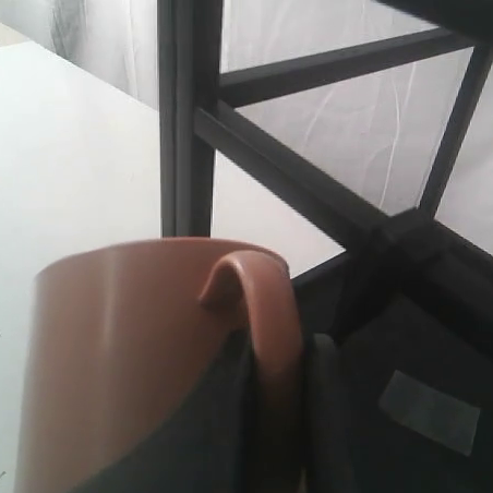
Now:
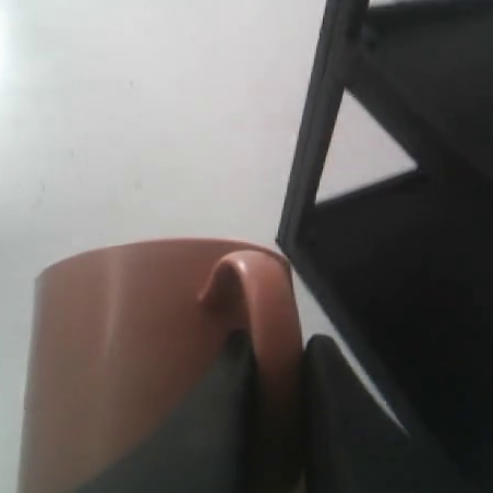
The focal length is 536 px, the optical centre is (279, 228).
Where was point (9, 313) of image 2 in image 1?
out of view
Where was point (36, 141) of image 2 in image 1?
out of view
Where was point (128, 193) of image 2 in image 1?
out of view
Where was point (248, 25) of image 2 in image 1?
[135, 206]
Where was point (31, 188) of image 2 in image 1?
out of view
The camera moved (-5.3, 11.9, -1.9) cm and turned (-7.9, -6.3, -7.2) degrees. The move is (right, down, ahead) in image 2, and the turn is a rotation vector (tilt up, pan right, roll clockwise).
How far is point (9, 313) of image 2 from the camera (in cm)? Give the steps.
Same point in image 1: out of view, so can't triangulate
Depth ≈ 36.3 cm
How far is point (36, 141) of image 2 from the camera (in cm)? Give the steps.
Same point in image 1: out of view, so can't triangulate
Depth ≈ 48.3 cm
